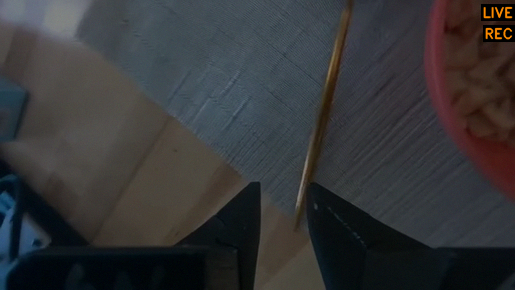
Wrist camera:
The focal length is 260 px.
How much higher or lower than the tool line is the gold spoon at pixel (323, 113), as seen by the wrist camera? Up by 0.7 in.
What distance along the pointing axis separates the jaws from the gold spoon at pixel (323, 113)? ~2.9 in.
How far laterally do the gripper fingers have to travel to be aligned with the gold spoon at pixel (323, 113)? Right by 1.2 in.
